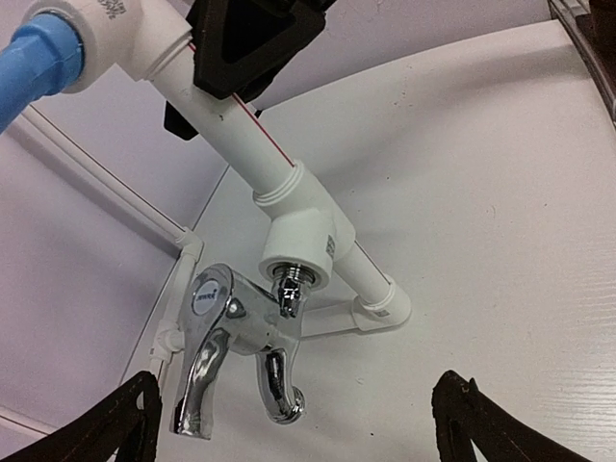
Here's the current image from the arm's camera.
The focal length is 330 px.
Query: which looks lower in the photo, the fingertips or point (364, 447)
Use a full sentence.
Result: Point (364, 447) is lower in the photo.
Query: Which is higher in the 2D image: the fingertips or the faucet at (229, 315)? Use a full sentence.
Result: The faucet at (229, 315) is higher in the 2D image.
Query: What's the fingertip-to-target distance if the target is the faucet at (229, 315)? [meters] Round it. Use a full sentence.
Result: The gap between the jaw tips and the faucet is about 0.04 meters.
